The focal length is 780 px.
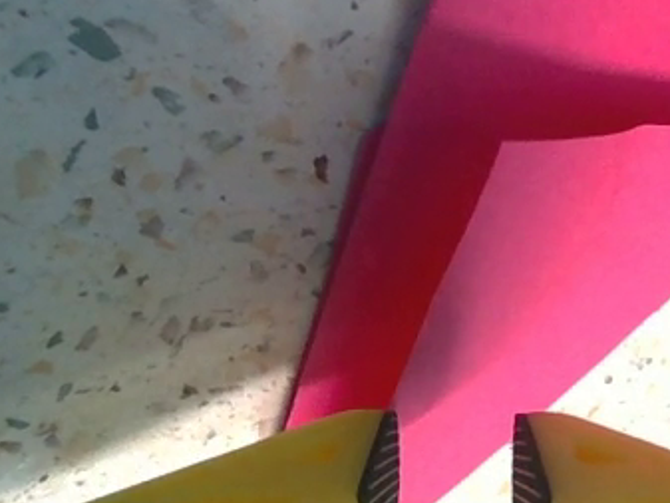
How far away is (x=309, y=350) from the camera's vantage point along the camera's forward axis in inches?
4.18

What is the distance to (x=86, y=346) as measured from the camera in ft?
0.307

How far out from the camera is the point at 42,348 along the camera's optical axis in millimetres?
92

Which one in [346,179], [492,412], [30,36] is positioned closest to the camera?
[30,36]

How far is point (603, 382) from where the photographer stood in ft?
0.458

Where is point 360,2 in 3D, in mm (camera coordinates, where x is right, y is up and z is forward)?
(3, 28, 85)

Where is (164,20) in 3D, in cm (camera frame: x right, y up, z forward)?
(-1.7, 2.3, 7.8)

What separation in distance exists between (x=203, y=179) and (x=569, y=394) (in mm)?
81

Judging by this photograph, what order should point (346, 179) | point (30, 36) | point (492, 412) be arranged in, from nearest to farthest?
1. point (30, 36)
2. point (346, 179)
3. point (492, 412)

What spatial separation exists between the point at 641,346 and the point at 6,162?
0.110m

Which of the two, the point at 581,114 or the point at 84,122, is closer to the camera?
the point at 84,122

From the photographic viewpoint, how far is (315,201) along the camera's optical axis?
9.6cm

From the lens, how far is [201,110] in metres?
0.084

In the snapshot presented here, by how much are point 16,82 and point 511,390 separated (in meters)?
0.085

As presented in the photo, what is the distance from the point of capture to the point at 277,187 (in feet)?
0.305

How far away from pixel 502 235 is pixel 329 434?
3.8cm

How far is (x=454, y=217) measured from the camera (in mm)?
101

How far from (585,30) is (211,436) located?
72 mm

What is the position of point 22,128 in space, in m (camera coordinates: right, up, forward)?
(-0.030, 0.012, 0.079)

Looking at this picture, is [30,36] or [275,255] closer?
[30,36]

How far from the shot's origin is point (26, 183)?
0.268ft

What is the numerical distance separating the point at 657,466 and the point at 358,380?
4.7 cm

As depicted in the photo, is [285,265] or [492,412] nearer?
[285,265]
